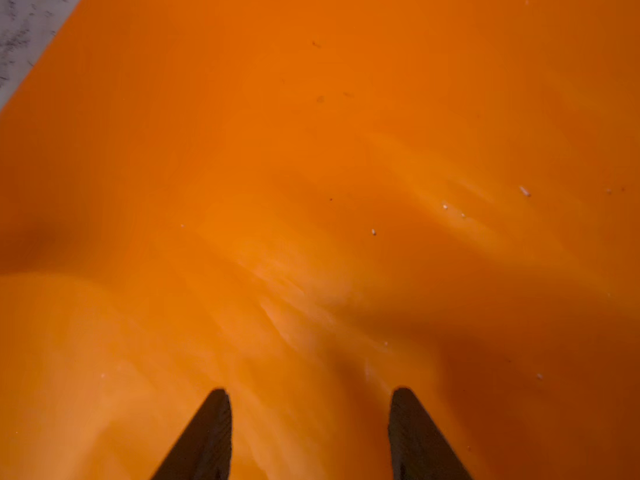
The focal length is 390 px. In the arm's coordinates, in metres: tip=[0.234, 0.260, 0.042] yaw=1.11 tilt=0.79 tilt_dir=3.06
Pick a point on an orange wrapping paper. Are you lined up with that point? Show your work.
Orange wrapping paper: pixel (365, 44)
Spot straight below the gripper: (337, 390)
Error right in the picture ≈ 0.016 m
Error up in the picture ≈ 0.101 m
Picture right, in the arm's axes = (cos(yaw), sin(yaw)) = (cos(1.11), sin(1.11)) = (0.445, 0.896)
Picture up, in the arm's axes = (-sin(yaw), cos(yaw)) = (-0.896, 0.445)
Move = error right × picture right + error up × picture up = 0.016 × (0.445, 0.896) + 0.101 × (-0.896, 0.445) = (-0.083, 0.059) m
Goal = tip + move = (0.234, 0.260) + (-0.083, 0.059) = (0.151, 0.319) m
Distance to move = √((-0.083)² + 0.059²) = 0.102 m
Lined up (within 0.02 m)? 0.102 ≥ 0.02, so no
